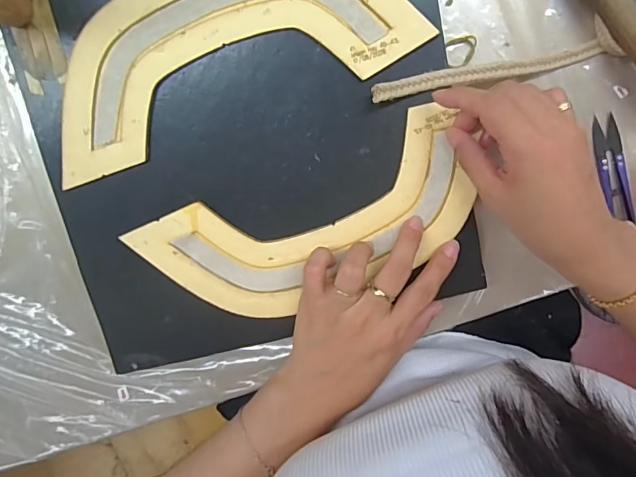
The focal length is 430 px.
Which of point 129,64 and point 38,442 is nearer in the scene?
point 129,64

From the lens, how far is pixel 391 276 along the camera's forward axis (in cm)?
29.2

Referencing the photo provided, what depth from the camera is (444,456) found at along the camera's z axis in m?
0.217

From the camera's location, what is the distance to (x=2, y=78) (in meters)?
0.323

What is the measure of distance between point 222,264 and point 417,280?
0.147 metres

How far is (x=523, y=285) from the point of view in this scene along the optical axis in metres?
0.381

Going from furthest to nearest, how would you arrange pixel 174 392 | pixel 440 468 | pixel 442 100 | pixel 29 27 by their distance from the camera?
pixel 174 392
pixel 29 27
pixel 442 100
pixel 440 468

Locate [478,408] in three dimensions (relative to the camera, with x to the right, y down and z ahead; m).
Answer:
(0.082, 0.085, 0.227)

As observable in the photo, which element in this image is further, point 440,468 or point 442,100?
point 442,100

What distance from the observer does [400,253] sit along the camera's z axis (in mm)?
297

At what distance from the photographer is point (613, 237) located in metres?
0.255

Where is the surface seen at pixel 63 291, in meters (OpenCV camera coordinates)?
(-0.206, 0.040, 0.365)

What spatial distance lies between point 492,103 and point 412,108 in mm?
69

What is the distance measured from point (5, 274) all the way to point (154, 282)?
5.34 inches

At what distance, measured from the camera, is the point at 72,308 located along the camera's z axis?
0.370 m

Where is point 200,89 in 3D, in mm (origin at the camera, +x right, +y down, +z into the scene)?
(-85, -109, 304)

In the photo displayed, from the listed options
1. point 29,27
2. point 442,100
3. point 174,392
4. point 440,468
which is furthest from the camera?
point 174,392

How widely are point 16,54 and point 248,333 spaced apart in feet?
0.867

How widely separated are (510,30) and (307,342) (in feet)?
0.907

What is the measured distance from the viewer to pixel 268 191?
32.3 centimetres

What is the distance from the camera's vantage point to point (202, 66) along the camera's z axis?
11.77 inches

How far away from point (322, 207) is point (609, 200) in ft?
0.747

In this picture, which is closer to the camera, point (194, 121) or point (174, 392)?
point (194, 121)
